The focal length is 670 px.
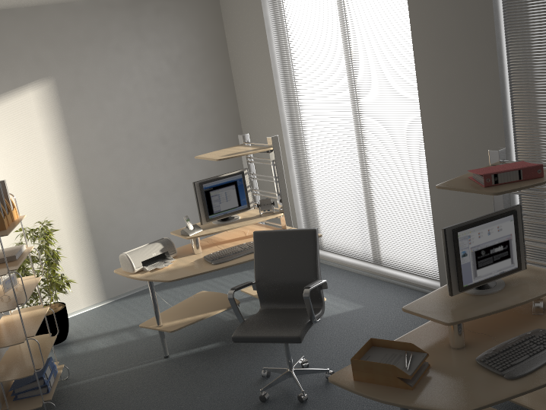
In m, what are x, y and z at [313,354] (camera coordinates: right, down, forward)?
(0.31, 1.14, 5.20)

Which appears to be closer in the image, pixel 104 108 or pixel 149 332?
pixel 149 332

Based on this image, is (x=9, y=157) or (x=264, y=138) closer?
(x=9, y=157)

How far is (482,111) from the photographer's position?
4887 mm

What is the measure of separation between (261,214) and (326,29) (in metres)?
1.91

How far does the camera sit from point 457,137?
5155mm

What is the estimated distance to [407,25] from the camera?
534 cm

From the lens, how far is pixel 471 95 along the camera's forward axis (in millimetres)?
4926

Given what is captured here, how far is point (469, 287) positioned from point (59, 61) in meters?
4.63

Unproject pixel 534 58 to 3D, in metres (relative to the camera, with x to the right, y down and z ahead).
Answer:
(1.78, -1.00, 4.49)

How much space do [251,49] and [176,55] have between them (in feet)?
2.61

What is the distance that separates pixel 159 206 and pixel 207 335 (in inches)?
74.9

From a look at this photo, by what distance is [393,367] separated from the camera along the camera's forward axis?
3.13 metres

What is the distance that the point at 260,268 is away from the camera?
4.87 metres

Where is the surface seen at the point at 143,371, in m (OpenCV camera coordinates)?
(-1.02, 1.31, 5.42)

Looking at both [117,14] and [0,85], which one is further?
[117,14]

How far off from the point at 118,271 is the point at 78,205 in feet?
4.83

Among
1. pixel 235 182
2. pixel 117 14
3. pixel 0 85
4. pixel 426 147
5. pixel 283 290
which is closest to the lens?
pixel 283 290

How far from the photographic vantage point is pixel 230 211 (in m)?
5.88

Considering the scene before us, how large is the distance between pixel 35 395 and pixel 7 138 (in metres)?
2.49

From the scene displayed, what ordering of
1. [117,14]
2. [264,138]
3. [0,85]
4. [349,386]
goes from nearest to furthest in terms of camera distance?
[349,386] < [0,85] < [117,14] < [264,138]

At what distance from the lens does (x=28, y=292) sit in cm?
498

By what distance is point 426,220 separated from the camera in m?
5.79
